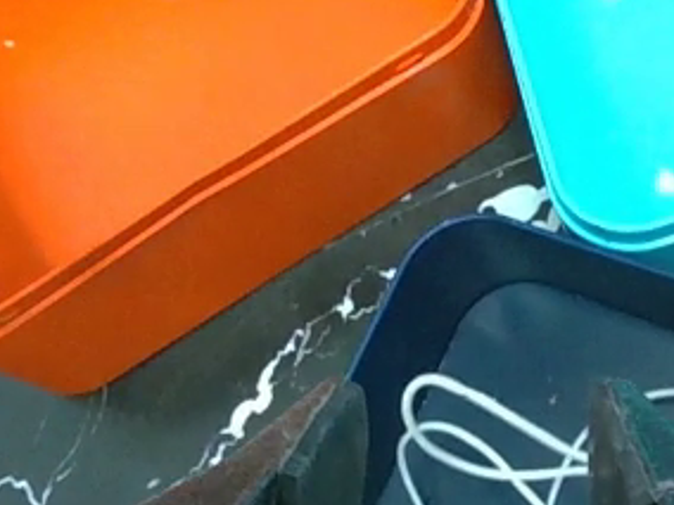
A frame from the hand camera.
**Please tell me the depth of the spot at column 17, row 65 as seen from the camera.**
39.5 cm

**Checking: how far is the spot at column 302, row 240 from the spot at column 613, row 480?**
21.9 cm

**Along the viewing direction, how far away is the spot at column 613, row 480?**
10.5 cm

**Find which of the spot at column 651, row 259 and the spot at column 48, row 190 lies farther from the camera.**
the spot at column 48, row 190

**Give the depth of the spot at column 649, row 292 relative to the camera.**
24.6 cm

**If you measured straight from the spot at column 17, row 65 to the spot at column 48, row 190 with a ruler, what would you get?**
5.6 cm

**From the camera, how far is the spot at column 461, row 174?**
31.8 cm

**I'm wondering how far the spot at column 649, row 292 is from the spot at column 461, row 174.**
8.9 cm

